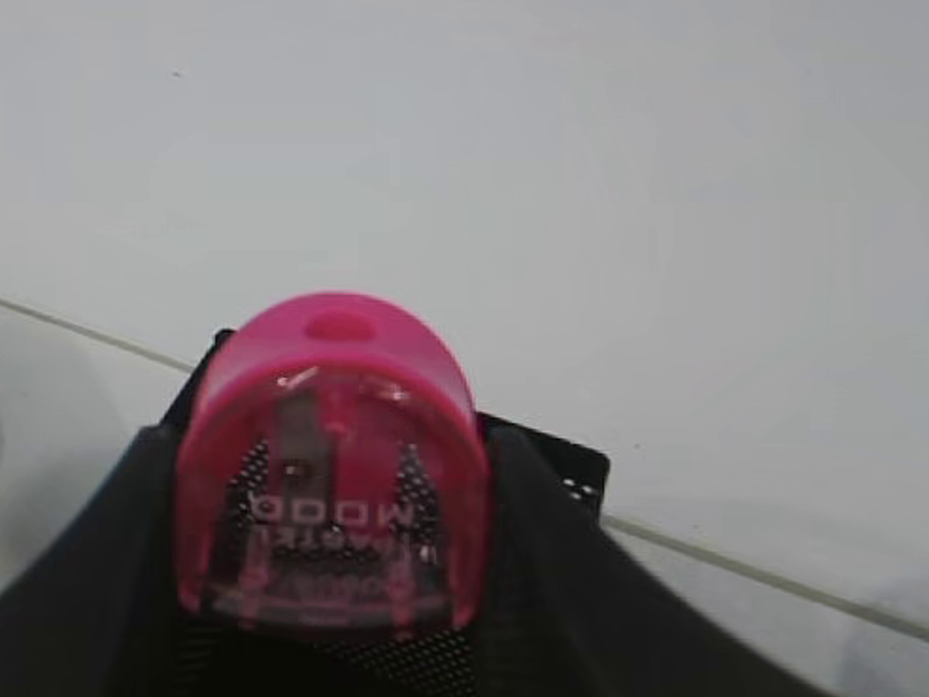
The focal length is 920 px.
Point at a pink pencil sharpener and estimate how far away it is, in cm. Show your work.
Location: (333, 452)
Edges: (332, 293), (332, 633)
Size in the image = 633 - 293 = 340 px
True size ≈ 3.8 cm
Depth = focal length × true size / size in the image = 920 × 3.8 / 340 = 10.3 cm
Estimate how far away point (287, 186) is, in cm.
38.0
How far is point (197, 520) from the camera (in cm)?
10.0
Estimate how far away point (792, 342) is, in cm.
32.3
